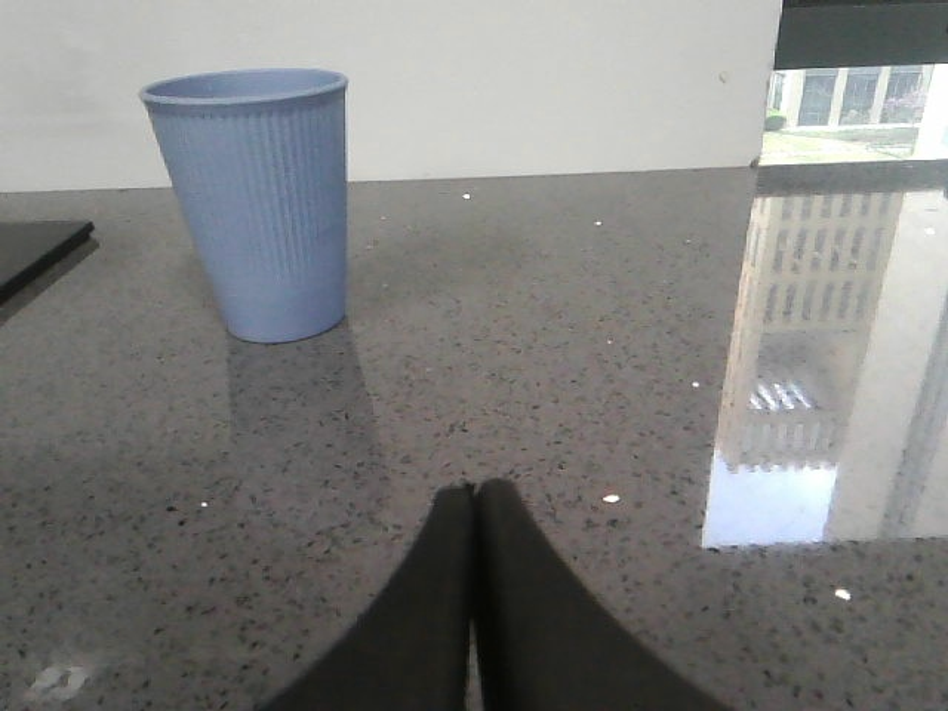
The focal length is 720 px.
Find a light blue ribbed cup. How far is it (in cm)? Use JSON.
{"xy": [252, 141], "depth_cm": 26.9}
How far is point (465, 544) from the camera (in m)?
0.09
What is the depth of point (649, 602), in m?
0.19
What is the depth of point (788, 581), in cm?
19.5
